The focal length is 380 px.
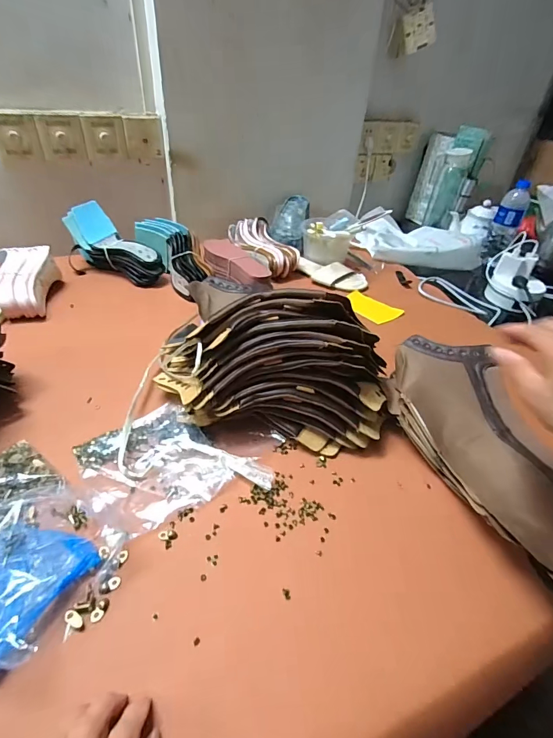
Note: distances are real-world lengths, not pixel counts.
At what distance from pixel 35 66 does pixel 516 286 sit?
1.19 metres

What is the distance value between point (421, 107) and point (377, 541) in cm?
126.0

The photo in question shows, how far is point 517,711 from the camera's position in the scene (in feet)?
2.27

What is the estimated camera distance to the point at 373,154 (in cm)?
111.6

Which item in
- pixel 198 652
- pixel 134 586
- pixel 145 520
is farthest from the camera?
pixel 145 520

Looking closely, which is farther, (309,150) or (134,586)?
(309,150)

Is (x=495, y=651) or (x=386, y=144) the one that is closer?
(x=495, y=651)

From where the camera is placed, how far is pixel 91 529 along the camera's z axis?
0.38 metres

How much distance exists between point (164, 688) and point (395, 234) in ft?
3.50

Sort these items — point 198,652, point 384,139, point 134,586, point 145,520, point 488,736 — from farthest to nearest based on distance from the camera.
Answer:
point 384,139, point 488,736, point 145,520, point 134,586, point 198,652

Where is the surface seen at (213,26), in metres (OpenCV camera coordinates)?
(-0.137, -0.750, 0.814)

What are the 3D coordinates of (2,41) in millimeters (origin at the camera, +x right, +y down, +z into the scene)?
(-574, -684, 777)

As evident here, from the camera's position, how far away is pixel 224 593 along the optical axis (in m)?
0.35

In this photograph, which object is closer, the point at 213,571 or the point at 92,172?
the point at 213,571

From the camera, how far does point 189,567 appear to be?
36.4 cm

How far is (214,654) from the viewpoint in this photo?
0.31 meters

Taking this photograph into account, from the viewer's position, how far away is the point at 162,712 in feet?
0.93

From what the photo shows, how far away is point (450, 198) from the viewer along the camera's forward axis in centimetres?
116.7

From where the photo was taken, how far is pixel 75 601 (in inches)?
13.03

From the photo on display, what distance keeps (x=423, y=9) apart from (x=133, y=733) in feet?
4.52

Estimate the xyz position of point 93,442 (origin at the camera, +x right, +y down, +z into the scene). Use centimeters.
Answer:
(-22.8, 9.2, 46.9)

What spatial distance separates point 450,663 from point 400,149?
1.26m

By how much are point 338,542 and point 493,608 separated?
0.16 metres
